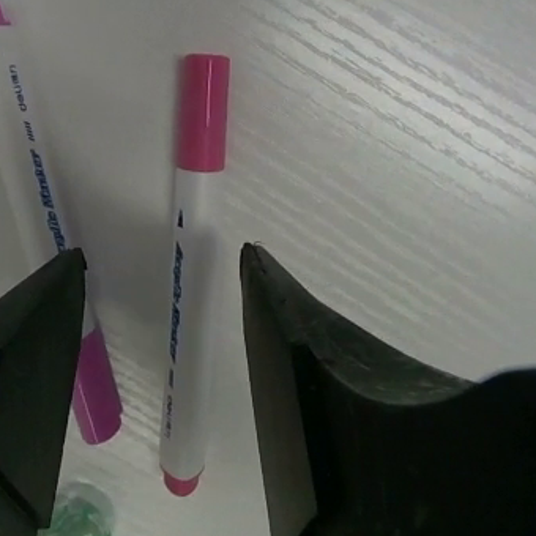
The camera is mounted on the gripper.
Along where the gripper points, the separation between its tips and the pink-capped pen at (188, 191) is 3 centimeters.
